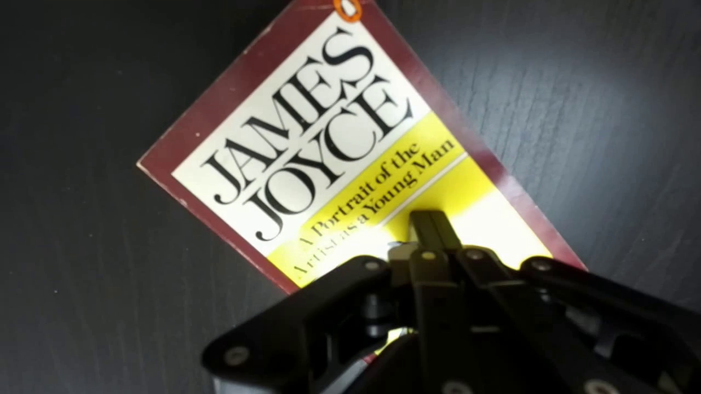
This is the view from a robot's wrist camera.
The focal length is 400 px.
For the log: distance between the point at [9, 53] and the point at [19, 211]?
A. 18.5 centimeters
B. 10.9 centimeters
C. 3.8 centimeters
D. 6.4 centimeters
D.
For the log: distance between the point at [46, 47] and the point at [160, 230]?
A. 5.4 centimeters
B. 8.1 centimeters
B.
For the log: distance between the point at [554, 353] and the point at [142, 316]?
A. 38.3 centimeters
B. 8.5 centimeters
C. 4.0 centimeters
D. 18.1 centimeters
D.
